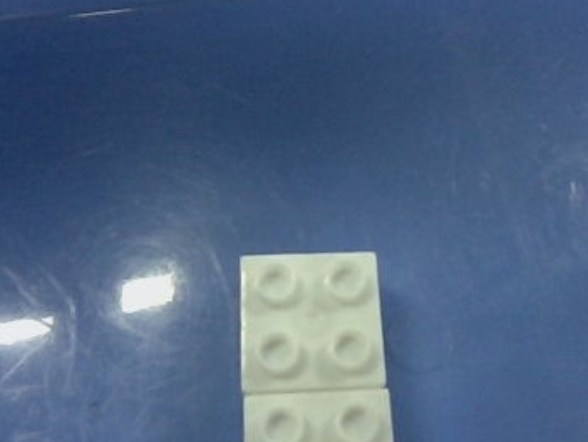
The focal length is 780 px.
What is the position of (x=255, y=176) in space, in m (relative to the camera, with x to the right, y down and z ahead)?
(-0.011, -0.013, 0.223)

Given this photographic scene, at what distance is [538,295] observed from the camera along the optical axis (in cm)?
20.9

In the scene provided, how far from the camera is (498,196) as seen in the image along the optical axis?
0.22 metres

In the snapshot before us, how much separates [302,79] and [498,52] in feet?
0.20

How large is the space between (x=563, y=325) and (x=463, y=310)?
0.090 ft

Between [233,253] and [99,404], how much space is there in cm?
5.2

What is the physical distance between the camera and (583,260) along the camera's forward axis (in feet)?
0.70

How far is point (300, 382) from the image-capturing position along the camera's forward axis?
18.1 cm

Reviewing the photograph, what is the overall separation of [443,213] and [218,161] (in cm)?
6.6

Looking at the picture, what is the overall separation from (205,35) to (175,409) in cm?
11.3

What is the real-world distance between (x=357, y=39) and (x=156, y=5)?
0.06 m

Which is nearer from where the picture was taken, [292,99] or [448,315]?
[448,315]

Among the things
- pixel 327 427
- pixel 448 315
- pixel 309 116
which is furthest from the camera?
pixel 309 116

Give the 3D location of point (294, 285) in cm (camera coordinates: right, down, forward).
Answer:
(0.0, 1.6, 19.0)

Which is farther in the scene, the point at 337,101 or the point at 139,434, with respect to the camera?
the point at 337,101

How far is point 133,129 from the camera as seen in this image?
0.23 metres

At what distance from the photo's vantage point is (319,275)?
7.50 inches

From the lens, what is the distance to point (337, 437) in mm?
177

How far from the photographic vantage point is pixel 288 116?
0.757ft

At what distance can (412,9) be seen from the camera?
24.7 centimetres

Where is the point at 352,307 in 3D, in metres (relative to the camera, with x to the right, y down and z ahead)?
(0.014, 0.021, 0.187)

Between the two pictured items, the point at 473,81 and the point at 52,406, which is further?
the point at 473,81

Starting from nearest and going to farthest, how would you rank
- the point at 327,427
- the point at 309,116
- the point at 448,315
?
1. the point at 327,427
2. the point at 448,315
3. the point at 309,116
